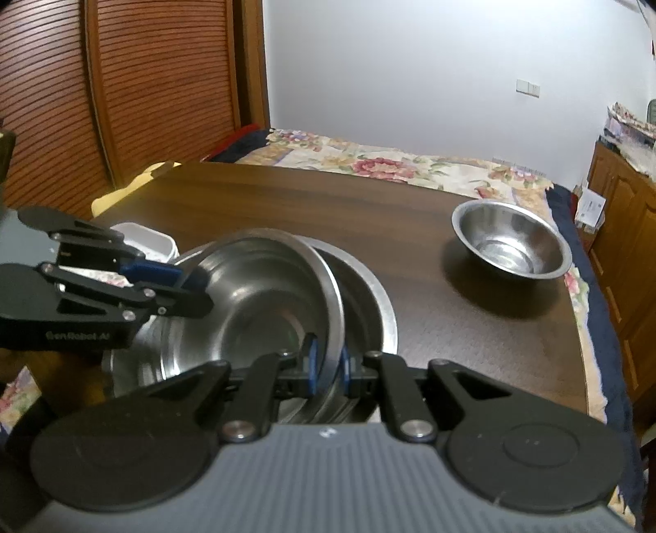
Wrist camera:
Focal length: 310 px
Q: Report the point-to-point distance between the white rectangular dish near (x=144, y=242) and pixel (x=495, y=448). In cm, please. Digits only.
A: 35.9
Q: Would you say the smaller steel bowl near (x=511, y=245) or the larger steel basin near (x=369, y=312) is farther from the camera?
A: smaller steel bowl
Q: I want to know how far the white rectangular dish near (x=144, y=242) is from the camera. In cm, please. Digits only.
A: 29.9
Q: If you measured straight from the larger steel basin near (x=369, y=312) to the smaller steel bowl near (x=511, y=245) with a ruler, what would you get? In cm, please. Digits only.
A: 24.2
Q: I'd like the distance from the camera to pixel (x=200, y=237). In cm, please. Digits only.
A: 33.6
Q: What's the as-the-crow-flies distance from pixel (x=389, y=104) to pixel (x=405, y=67)? In cm, please. Digits only.
A: 31.4
